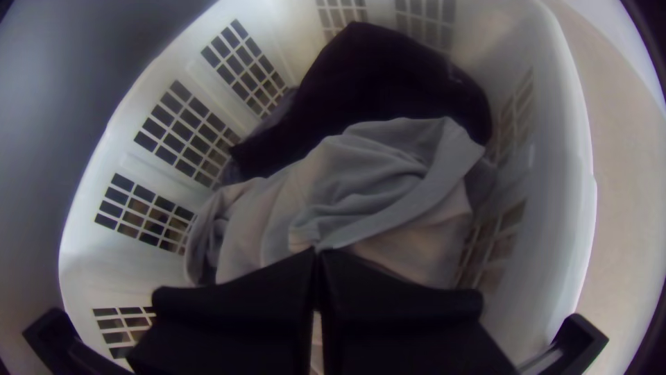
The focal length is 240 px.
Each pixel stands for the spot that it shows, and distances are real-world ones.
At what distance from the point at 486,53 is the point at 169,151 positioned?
0.439 m

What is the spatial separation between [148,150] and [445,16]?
426 mm

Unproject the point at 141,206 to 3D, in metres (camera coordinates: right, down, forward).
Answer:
(-0.264, 0.022, 0.292)

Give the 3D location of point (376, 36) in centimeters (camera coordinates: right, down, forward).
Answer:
(7.3, -18.8, 23.9)

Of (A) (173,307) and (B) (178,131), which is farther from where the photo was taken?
(B) (178,131)

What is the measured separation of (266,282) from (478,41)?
0.306 meters

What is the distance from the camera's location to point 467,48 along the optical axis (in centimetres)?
20.5

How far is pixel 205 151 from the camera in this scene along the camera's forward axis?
13.94 inches

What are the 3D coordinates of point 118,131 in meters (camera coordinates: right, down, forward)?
(-0.262, -0.080, 0.229)

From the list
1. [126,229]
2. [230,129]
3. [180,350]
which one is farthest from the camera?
[230,129]

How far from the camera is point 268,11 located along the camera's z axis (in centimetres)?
29.8

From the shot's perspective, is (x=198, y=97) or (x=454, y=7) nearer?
(x=454, y=7)

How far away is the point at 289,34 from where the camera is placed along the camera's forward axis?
1.094 ft

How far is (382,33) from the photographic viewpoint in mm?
236

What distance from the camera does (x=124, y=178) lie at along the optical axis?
25.7cm

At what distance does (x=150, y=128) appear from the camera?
0.875 feet

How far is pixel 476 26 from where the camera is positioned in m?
0.174

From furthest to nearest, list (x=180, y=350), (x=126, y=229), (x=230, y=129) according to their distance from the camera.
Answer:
(x=230, y=129) > (x=126, y=229) > (x=180, y=350)

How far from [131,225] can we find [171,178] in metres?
0.100

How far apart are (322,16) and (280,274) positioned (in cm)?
36.6

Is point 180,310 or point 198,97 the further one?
point 198,97

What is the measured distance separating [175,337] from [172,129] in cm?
34.0
